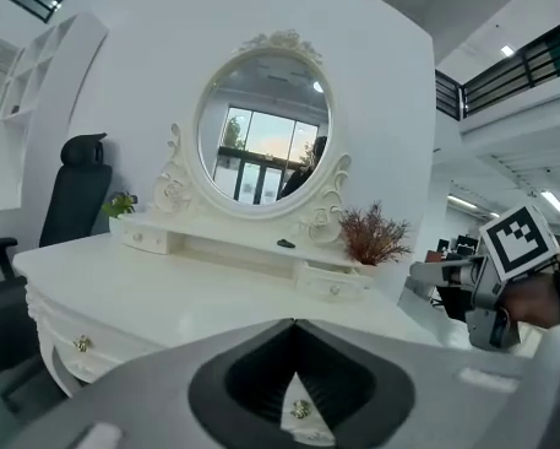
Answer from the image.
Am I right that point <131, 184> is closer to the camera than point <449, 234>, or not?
yep
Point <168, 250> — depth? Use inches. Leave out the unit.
19.9
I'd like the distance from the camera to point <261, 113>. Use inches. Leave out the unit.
23.3
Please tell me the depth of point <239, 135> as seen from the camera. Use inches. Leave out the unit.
23.6
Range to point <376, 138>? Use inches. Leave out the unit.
23.2
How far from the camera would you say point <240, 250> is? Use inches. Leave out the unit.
23.5
